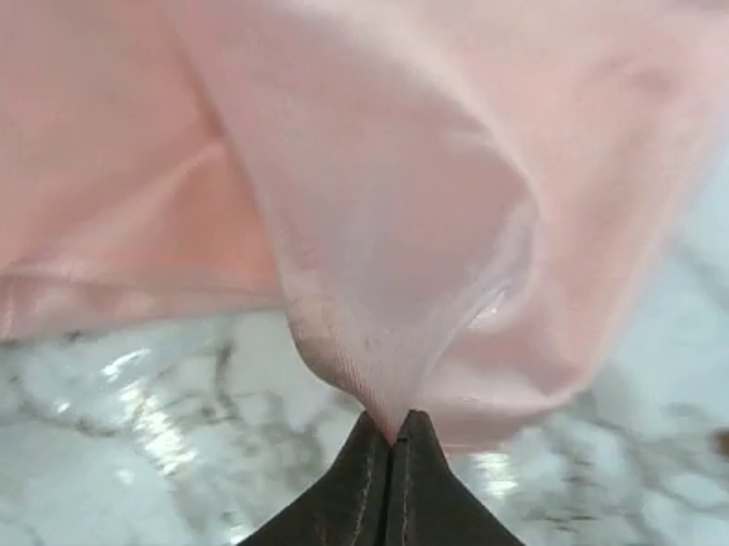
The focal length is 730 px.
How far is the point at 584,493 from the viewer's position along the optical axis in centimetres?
26.4

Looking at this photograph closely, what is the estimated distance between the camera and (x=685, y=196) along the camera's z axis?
0.25 m

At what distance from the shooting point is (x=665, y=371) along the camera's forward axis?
0.856 feet

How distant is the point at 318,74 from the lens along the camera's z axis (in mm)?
229

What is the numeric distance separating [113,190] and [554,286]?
0.479ft

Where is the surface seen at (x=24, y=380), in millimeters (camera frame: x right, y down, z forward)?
(-107, 34, 235)

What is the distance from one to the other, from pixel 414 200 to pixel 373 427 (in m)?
0.12

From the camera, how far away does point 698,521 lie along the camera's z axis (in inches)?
10.71

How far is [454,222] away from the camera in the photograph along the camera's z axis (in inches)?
9.29

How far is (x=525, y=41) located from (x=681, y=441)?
0.522 ft

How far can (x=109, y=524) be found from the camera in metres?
0.24

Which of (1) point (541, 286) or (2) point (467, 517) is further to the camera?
(1) point (541, 286)

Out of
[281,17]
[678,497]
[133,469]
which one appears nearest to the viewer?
[281,17]

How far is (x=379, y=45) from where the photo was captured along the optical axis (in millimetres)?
228

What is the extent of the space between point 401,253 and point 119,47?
10.3cm

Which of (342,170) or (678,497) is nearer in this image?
(342,170)

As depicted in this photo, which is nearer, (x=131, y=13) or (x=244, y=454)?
(x=131, y=13)

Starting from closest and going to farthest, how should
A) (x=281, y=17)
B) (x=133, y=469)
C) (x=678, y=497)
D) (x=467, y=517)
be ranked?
(x=467, y=517) → (x=281, y=17) → (x=133, y=469) → (x=678, y=497)

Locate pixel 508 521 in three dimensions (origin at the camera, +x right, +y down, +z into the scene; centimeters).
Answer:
(5.4, 9.3, 26.2)

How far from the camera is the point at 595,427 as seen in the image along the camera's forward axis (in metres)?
0.26

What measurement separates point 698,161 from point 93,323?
211 mm

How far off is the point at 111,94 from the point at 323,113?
0.06 metres

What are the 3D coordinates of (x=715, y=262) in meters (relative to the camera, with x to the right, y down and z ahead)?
(0.129, -0.004, 0.257)
